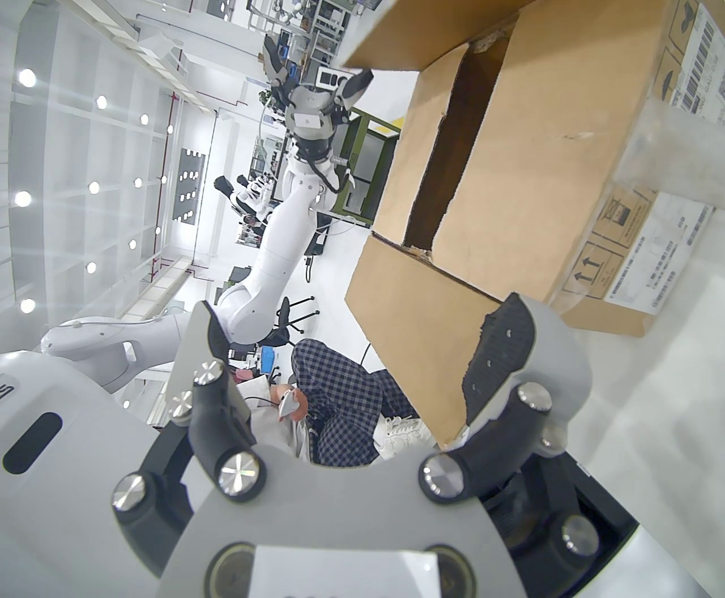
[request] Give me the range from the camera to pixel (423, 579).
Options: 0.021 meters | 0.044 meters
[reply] 0.044 meters
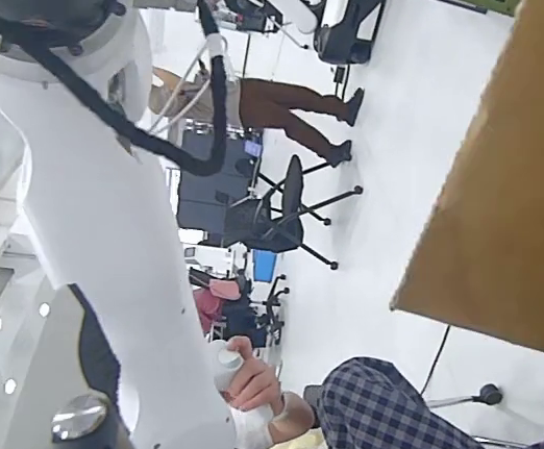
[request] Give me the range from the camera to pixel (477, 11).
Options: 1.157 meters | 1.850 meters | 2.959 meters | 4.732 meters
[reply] 1.850 meters
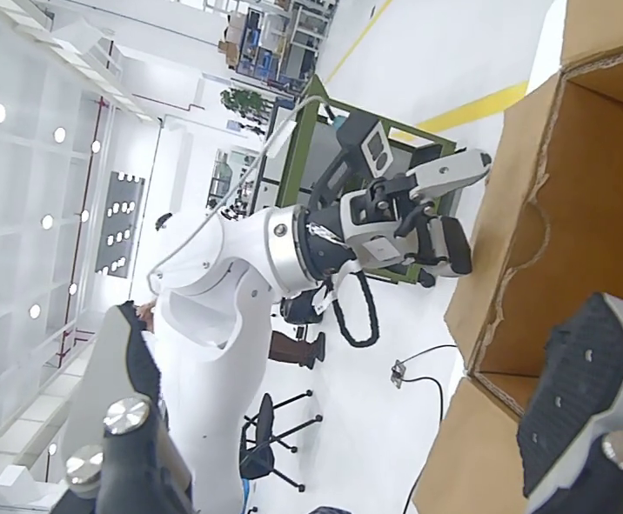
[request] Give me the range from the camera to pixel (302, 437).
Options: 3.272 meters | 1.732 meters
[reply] 3.272 meters
